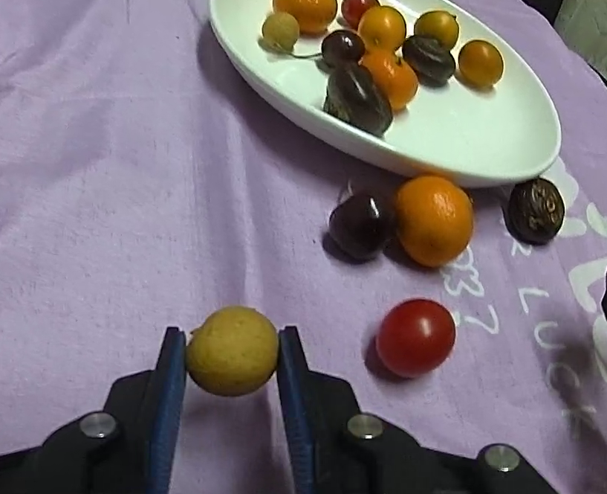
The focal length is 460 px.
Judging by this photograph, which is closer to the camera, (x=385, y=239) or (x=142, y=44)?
(x=385, y=239)

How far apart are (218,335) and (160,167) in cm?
11.6

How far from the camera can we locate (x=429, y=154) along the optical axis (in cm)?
25.8

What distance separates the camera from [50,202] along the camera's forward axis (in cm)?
17.3

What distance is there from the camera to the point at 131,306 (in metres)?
0.163

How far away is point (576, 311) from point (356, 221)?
0.499 feet

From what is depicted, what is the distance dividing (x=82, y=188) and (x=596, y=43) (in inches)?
71.96

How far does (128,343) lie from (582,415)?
21.3 cm

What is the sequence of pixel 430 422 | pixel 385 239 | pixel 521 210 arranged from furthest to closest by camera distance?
pixel 521 210
pixel 385 239
pixel 430 422

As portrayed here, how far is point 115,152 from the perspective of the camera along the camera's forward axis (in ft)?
0.656

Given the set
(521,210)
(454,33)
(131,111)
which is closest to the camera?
(131,111)

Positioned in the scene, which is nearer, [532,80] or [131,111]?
[131,111]

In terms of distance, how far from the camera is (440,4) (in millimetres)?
356

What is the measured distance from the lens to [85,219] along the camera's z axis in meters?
0.175

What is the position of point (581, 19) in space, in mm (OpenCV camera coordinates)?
(1107, -824, 1354)

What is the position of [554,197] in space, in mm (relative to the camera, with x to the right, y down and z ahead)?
(151, -27, 242)

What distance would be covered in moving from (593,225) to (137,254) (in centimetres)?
29.2

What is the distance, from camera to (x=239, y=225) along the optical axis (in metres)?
0.195

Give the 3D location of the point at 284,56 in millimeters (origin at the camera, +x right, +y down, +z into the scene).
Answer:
(-10, -120, 273)

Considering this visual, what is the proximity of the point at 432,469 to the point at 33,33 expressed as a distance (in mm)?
311

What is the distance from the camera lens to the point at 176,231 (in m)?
0.186

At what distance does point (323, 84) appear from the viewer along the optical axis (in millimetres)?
268
